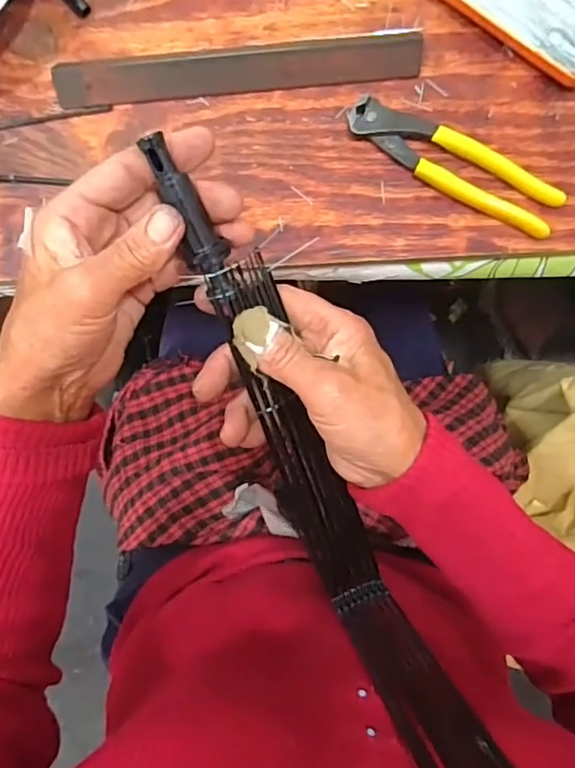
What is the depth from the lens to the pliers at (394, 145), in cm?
40.9
